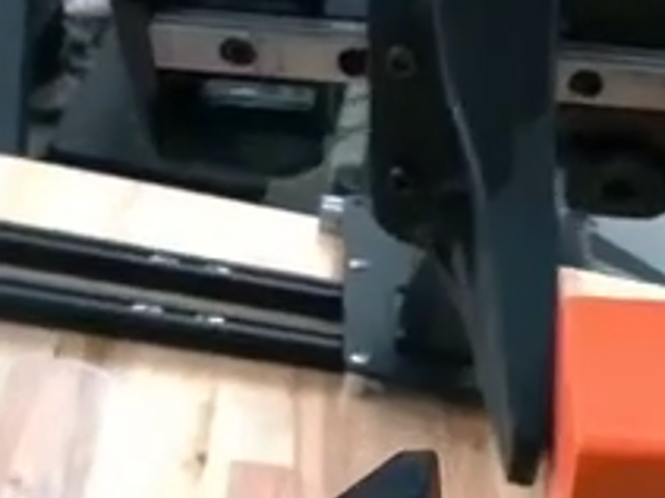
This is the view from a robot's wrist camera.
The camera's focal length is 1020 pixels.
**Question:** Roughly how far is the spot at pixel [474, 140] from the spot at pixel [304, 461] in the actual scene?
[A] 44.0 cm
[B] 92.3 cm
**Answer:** [A] 44.0 cm

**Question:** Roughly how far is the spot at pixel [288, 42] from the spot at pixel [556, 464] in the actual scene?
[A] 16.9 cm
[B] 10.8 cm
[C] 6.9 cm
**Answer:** [B] 10.8 cm

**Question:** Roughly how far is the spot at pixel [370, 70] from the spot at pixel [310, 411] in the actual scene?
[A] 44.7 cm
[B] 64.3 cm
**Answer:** [A] 44.7 cm

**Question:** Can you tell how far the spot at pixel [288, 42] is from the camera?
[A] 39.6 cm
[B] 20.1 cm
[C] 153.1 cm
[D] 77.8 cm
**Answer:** [B] 20.1 cm

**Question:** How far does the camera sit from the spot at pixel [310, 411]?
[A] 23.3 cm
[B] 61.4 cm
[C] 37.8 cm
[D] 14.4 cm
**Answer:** [B] 61.4 cm

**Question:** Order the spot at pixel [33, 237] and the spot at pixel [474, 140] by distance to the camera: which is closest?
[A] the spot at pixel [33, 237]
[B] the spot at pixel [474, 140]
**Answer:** [B] the spot at pixel [474, 140]

